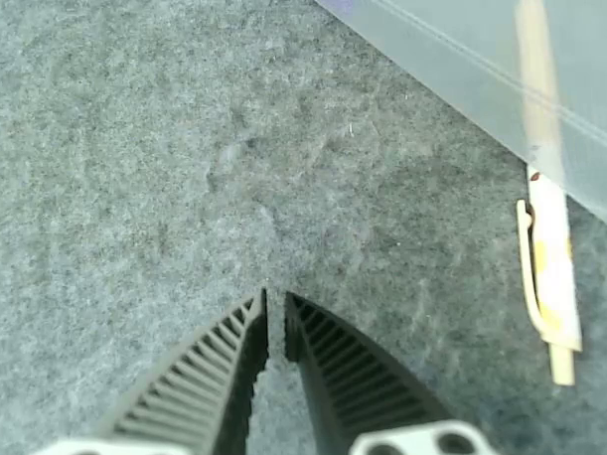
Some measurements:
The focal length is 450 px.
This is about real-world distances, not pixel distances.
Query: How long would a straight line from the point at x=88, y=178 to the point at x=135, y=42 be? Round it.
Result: I'd say 0.06 m.
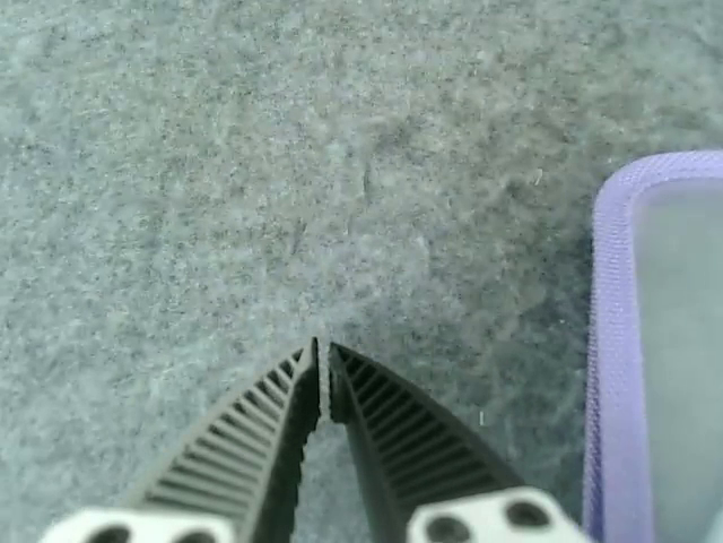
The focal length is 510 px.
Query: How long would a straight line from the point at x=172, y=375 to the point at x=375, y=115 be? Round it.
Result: I'd say 0.11 m.
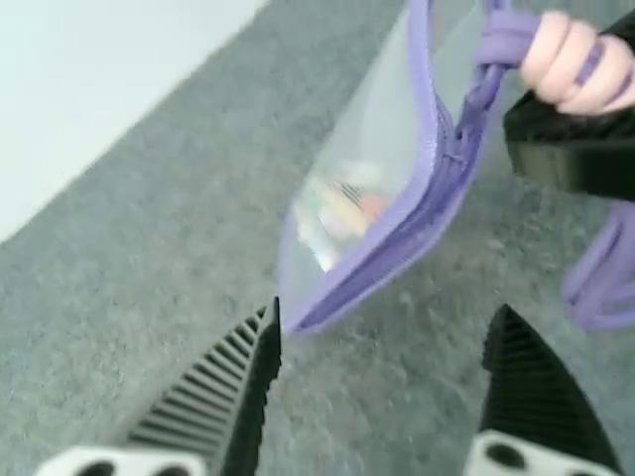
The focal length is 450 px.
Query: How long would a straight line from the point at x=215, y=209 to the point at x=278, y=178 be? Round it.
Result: I'd say 0.06 m.
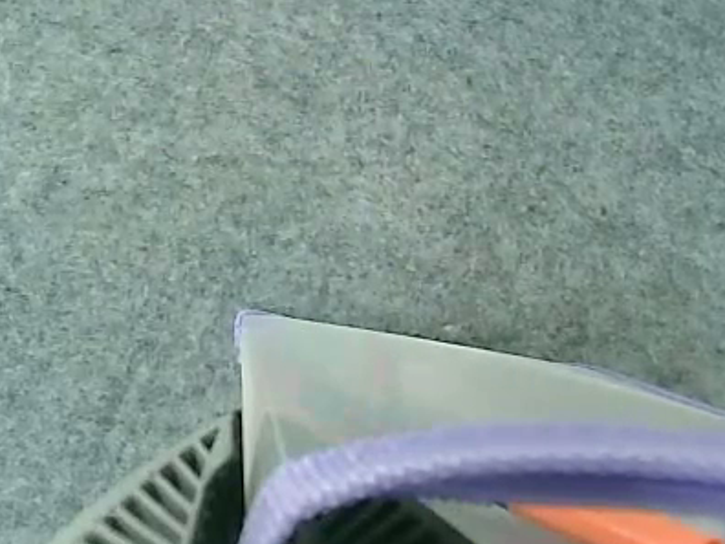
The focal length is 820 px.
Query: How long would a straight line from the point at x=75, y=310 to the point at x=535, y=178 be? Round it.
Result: I'd say 0.18 m.
